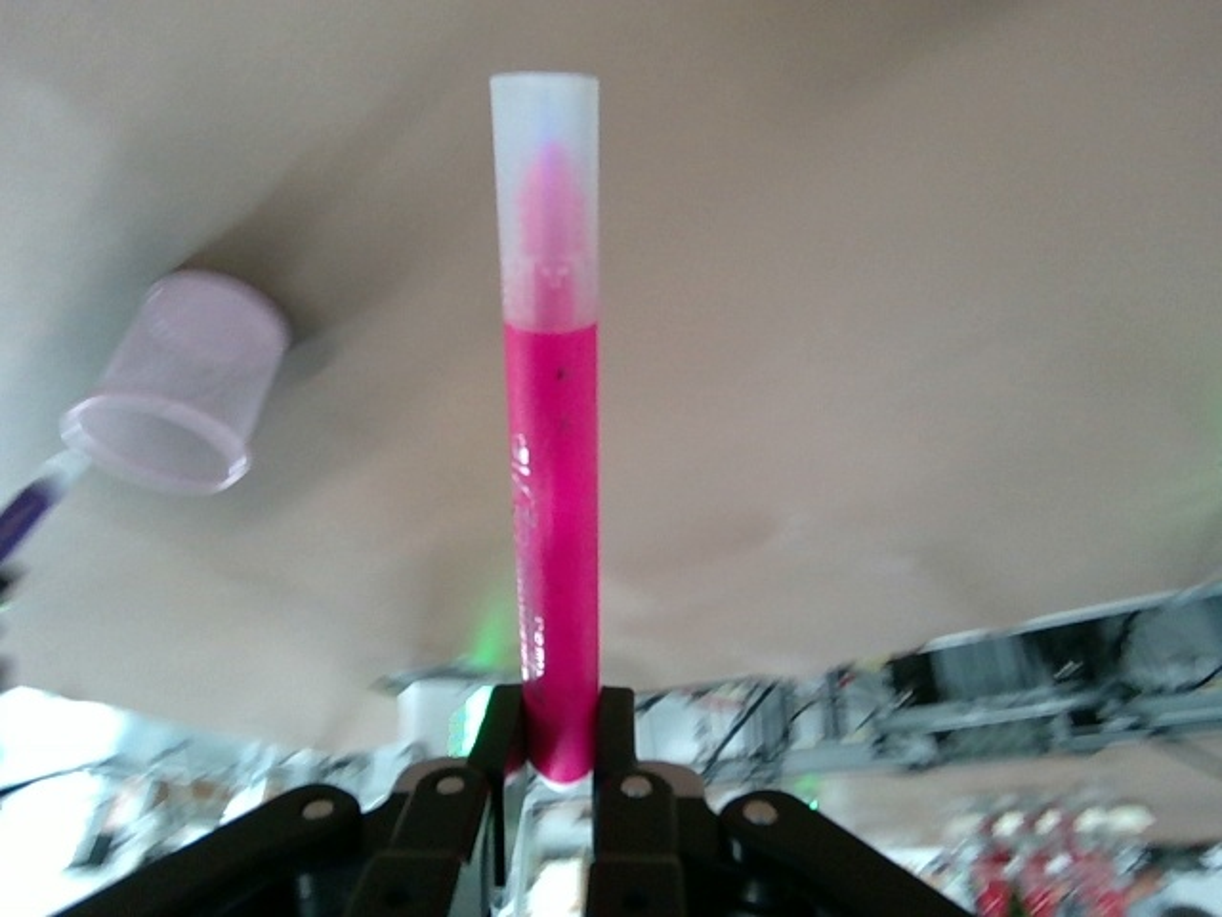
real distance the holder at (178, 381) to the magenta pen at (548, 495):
0.36 m
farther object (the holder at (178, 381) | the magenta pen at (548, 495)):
The holder
